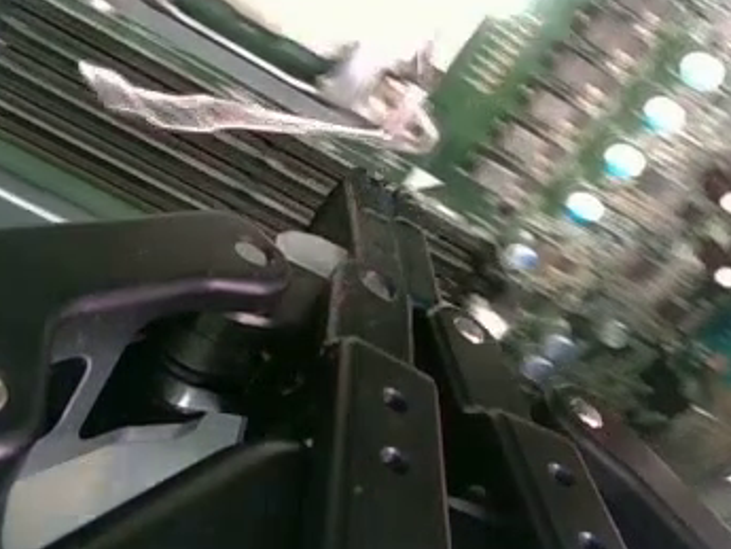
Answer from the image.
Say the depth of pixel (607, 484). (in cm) 10.8
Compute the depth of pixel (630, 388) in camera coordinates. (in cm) 25.5
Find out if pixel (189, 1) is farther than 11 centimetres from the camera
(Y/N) Y
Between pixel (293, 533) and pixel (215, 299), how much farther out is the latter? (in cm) 2.4
